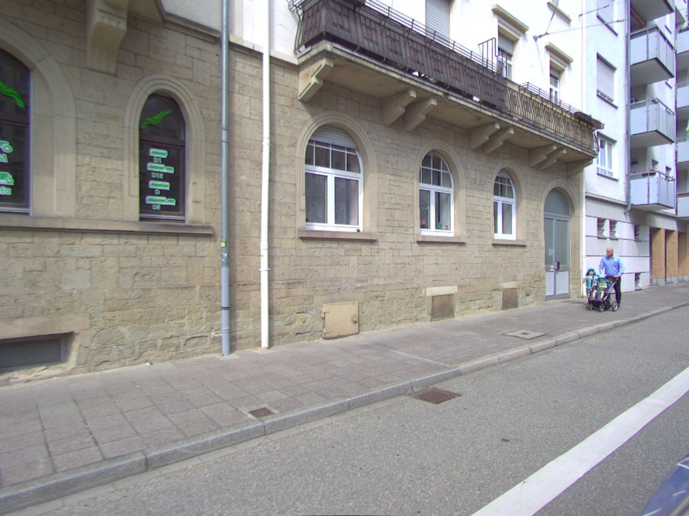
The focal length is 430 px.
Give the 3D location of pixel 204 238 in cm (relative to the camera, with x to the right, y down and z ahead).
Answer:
(-200, -27, 615)

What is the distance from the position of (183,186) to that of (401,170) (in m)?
4.40

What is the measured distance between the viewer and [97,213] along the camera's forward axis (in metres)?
5.28

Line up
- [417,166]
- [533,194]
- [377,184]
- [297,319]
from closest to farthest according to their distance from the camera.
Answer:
[297,319]
[377,184]
[417,166]
[533,194]

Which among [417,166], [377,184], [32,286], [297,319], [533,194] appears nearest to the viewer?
[32,286]

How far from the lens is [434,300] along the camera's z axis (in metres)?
9.42

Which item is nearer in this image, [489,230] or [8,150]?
[8,150]

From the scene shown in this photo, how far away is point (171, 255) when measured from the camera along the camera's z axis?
5863mm

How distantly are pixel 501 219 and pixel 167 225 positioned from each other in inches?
355

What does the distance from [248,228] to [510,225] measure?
8.64 m

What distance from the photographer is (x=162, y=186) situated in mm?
6073

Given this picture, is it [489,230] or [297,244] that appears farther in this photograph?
[489,230]

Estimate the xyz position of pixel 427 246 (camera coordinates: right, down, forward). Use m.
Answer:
(1.82, -0.25, 9.32)

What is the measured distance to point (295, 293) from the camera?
7.09 metres

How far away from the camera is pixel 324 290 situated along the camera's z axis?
7.49 metres

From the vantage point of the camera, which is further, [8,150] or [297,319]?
[297,319]

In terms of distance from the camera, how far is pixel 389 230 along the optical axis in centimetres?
856

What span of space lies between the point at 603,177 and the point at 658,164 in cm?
321

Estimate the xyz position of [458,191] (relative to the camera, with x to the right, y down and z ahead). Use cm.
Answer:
(273, -153, 1021)

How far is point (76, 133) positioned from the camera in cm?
515

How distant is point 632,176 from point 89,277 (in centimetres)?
2228

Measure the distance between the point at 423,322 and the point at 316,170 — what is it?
3.83 meters

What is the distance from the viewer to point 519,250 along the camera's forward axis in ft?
38.9
